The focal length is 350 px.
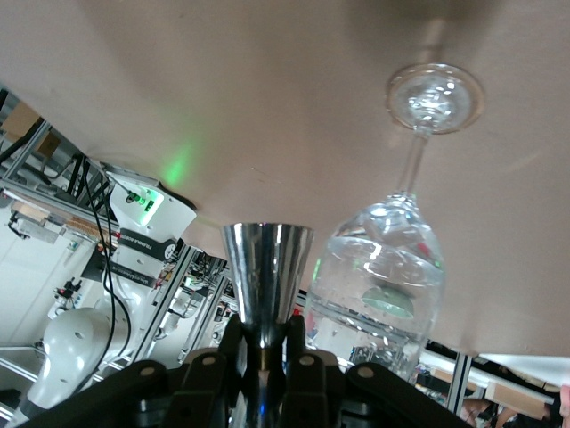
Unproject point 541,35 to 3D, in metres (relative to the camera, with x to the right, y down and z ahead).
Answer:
(0.137, -0.099, 0.185)

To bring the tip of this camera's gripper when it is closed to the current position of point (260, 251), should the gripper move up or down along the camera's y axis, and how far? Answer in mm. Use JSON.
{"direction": "up", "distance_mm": 48}

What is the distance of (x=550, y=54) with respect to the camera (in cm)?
19.3

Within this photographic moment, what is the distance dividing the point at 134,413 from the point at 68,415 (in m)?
0.020

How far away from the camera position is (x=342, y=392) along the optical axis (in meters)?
0.109

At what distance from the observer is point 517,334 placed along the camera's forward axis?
0.789 metres

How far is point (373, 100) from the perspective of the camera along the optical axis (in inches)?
10.95

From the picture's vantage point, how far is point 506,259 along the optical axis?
451 mm

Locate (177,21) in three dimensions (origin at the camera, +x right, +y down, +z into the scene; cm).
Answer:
(-9.0, -16.0, 28.0)

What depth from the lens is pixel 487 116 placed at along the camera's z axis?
249 millimetres

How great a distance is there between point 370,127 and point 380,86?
52mm

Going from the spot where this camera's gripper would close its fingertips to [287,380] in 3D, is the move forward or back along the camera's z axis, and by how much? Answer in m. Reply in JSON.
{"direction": "back", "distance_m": 0.056}

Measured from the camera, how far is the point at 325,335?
7.93 inches

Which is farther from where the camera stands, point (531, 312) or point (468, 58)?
point (531, 312)

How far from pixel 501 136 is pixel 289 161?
0.775 feet

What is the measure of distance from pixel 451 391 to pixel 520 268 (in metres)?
0.992

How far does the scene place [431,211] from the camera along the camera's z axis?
1.349 feet

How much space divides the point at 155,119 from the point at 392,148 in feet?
1.044

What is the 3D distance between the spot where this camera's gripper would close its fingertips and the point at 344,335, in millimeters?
54

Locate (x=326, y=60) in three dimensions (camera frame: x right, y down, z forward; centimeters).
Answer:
(2.9, -11.8, 25.8)

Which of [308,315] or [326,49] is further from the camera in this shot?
[326,49]

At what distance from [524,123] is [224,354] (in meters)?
0.252

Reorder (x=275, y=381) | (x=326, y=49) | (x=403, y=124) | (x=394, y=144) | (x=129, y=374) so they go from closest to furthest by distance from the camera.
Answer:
(x=129, y=374) → (x=275, y=381) → (x=326, y=49) → (x=403, y=124) → (x=394, y=144)

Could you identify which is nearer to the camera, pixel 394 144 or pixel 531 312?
pixel 394 144

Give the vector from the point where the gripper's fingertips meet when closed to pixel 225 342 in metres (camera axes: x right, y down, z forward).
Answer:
(-0.014, -0.014, -0.030)

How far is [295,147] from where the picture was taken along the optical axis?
1.295ft

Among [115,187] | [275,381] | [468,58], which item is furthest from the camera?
[115,187]
